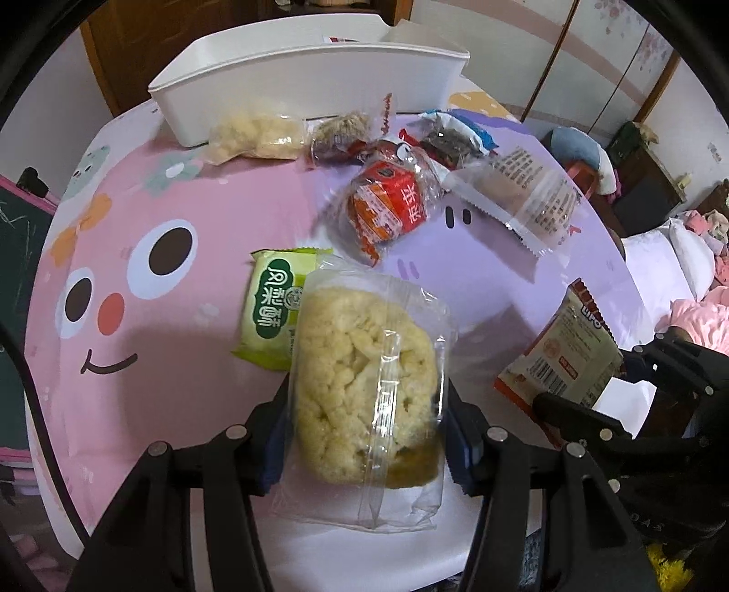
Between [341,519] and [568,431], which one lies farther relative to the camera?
[568,431]

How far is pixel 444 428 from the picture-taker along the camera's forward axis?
0.298 ft

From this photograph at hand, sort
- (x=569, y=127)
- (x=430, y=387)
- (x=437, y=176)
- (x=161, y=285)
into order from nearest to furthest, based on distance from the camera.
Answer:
(x=430, y=387) → (x=161, y=285) → (x=437, y=176) → (x=569, y=127)

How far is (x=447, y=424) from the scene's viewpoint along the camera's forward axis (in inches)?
3.52

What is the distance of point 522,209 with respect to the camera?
15.7cm

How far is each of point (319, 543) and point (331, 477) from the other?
0.077 metres

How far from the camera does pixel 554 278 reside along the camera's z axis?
0.602 feet

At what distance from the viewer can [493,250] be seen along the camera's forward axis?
0.610ft

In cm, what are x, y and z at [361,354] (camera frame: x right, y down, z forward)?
(0.0, 1.5, 9.3)

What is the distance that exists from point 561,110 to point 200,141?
1.714 metres

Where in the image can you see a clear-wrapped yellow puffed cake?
(364, 382)

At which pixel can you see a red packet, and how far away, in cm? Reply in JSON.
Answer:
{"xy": [391, 205], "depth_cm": 15.0}

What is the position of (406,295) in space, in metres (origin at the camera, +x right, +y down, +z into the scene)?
(0.016, -0.005, 0.104)

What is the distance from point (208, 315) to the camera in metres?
0.153

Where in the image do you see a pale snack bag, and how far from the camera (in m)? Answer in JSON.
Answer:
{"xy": [255, 136], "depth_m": 0.182}

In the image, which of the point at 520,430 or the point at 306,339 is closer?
the point at 306,339

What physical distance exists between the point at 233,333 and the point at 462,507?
16.7 centimetres

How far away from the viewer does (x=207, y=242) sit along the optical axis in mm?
171

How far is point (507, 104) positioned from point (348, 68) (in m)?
1.236

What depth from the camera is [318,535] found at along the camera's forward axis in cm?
11.2

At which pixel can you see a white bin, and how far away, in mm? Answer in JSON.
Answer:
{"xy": [310, 86], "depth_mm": 190}

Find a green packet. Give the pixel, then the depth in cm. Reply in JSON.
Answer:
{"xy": [273, 313], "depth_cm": 13.9}
